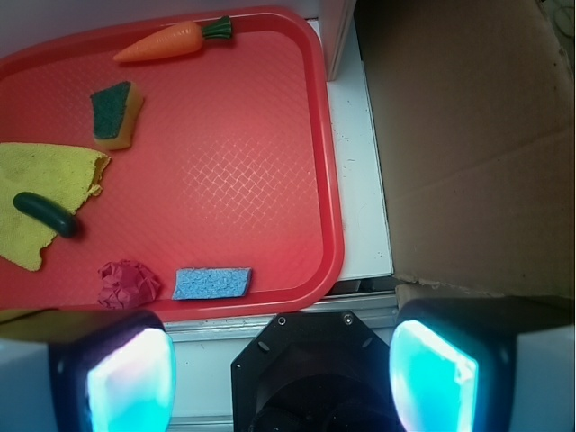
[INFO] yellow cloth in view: Yes.
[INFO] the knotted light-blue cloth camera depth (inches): Not visible.
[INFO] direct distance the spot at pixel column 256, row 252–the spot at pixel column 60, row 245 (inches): 8.4
